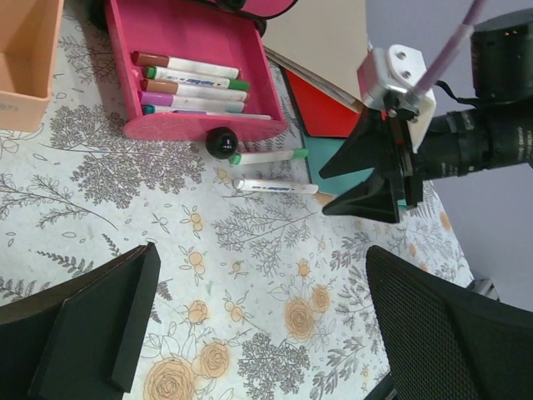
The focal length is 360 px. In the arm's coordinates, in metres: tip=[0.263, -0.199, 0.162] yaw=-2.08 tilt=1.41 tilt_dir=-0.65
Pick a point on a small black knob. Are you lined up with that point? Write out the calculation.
Small black knob: pixel (220, 142)
Where the gripper would land if lowered vertically: (122, 307)
Offset right in the image: about 0.049 m
Offset up in the image: about 0.150 m
Image right, in the arm's axes = (cos(yaw), sin(yaw)) = (cos(-2.08), sin(-2.08)) = (-0.487, -0.873)
Image up, in the arm's axes = (-sin(yaw), cos(yaw)) = (0.873, -0.487)
Move = offset right * image right + offset up * image up = 0.049 * (-0.487, -0.873) + 0.150 * (0.873, -0.487) = (0.107, -0.116) m
New position = tip + move = (0.263, -0.199) + (0.107, -0.116) = (0.370, -0.315) m
Length of the move = sqrt(0.107^2 + (-0.116)^2) = 0.158 m
Lined up (within 0.02 m)? 0.158 >= 0.02, so no
